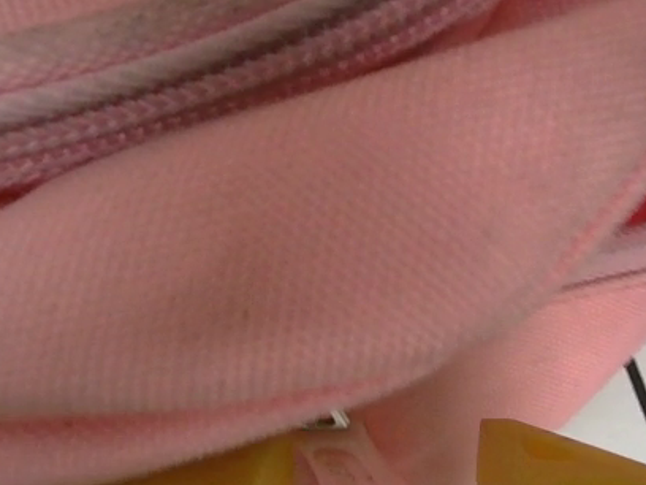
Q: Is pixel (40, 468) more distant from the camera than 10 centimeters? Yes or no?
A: No
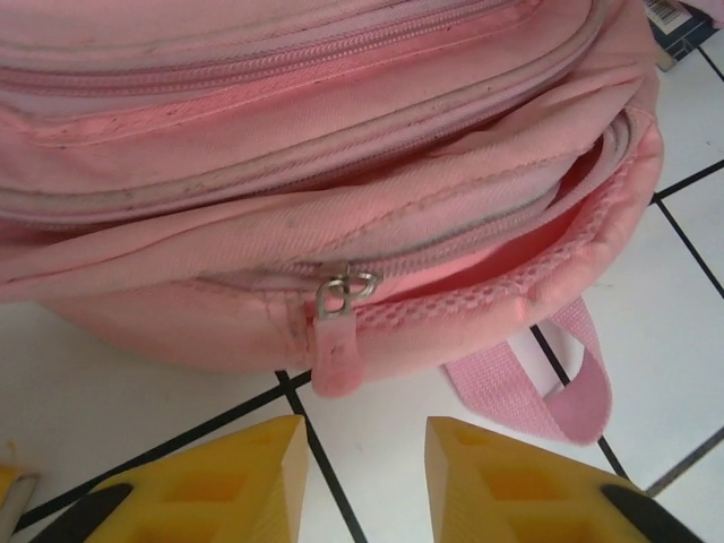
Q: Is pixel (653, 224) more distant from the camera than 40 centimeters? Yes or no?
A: No
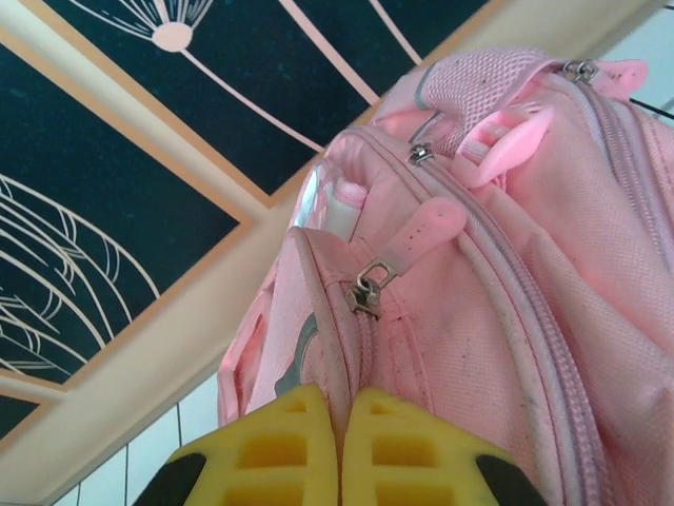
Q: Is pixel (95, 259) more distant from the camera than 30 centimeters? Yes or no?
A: Yes
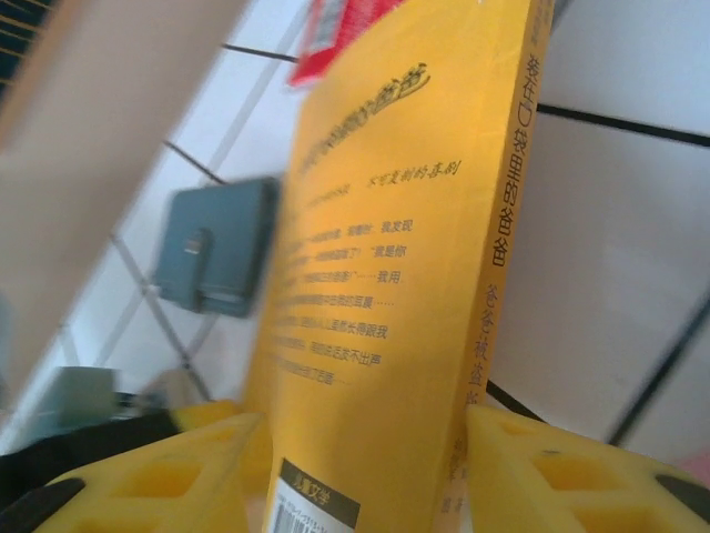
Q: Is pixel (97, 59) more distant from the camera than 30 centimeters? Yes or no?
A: Yes
